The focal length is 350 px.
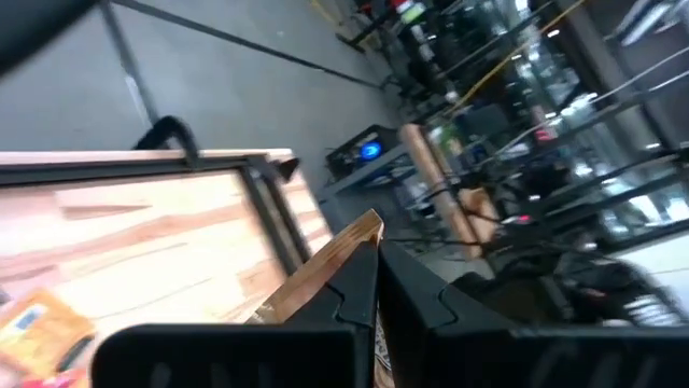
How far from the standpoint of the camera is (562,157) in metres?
3.229

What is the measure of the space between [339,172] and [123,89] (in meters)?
1.451

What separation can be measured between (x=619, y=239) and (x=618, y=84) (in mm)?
1745

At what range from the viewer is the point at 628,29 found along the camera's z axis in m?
2.761

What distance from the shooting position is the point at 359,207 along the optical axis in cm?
239.7

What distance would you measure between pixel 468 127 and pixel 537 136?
0.664 metres

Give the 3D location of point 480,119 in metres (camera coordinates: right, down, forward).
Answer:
(1.392, -0.811, 3.610)

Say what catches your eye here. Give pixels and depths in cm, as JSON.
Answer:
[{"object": "tan sachet", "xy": [322, 268], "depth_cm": 11.9}]

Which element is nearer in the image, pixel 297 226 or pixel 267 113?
pixel 297 226

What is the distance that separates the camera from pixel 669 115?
329.8 centimetres

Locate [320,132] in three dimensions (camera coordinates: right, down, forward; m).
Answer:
(-0.212, -0.524, 2.812)

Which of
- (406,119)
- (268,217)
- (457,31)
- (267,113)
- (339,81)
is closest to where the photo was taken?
(268,217)

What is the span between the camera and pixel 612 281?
14.40 inches

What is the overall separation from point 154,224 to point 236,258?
0.138 m

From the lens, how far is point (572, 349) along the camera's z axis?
3.5cm

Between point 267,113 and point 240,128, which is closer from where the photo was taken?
point 240,128

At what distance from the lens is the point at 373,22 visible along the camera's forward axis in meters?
4.491

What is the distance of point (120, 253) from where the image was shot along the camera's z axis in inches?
17.15
